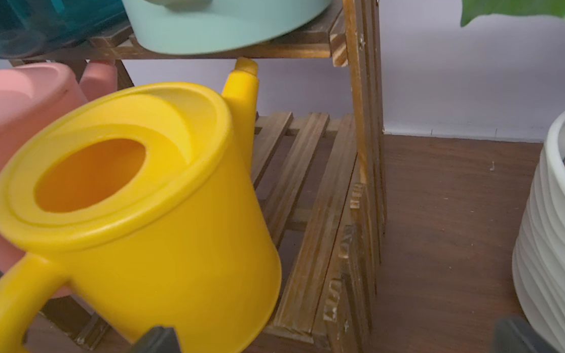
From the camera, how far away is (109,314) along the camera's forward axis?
16.6 centimetres

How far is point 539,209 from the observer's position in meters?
0.25

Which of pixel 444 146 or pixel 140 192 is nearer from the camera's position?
pixel 140 192

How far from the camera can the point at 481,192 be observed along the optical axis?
0.42 metres

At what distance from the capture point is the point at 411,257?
0.39 m

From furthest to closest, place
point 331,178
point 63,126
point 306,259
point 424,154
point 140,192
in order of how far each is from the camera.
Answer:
point 424,154, point 331,178, point 306,259, point 63,126, point 140,192

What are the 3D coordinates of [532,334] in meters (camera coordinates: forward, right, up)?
(0.080, 0.061, -0.036)

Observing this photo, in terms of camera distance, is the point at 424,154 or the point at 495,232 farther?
the point at 424,154

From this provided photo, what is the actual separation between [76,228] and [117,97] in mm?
74

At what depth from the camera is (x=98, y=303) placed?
160mm

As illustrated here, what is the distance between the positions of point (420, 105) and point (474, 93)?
0.252ft

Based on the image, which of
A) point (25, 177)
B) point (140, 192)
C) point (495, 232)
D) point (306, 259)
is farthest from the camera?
point (495, 232)

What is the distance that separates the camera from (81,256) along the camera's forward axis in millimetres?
139

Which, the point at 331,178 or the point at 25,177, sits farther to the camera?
the point at 331,178

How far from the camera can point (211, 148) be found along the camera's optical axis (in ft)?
0.48

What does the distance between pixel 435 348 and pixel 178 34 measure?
0.33 metres

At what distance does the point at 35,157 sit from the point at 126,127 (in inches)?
1.62

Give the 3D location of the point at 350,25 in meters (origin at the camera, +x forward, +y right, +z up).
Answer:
(0.181, 0.039, 0.079)

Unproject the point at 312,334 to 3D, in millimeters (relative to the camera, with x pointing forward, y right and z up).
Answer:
(194, 18, -80)

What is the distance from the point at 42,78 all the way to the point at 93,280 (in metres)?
0.15

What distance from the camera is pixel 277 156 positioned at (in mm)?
320

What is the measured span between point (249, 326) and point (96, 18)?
229 millimetres

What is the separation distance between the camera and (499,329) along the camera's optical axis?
88mm
